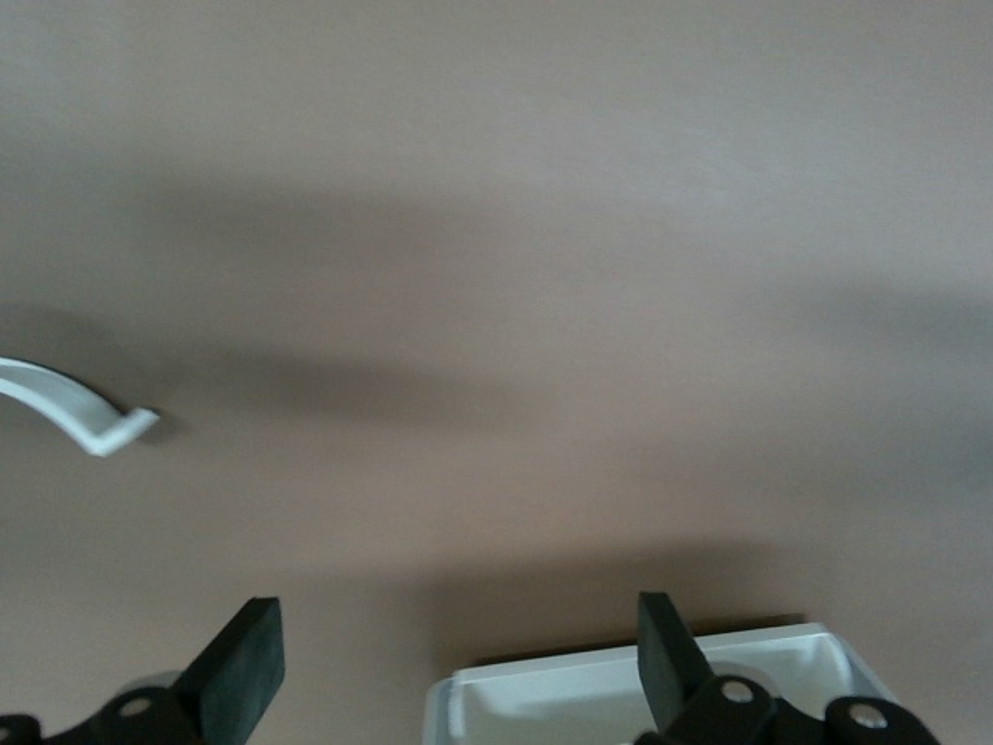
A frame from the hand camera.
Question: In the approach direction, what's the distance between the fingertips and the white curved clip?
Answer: Approx. 15.1 centimeters

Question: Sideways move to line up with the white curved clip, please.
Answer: Left 21.0 centimeters

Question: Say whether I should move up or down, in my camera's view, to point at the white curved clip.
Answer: Up

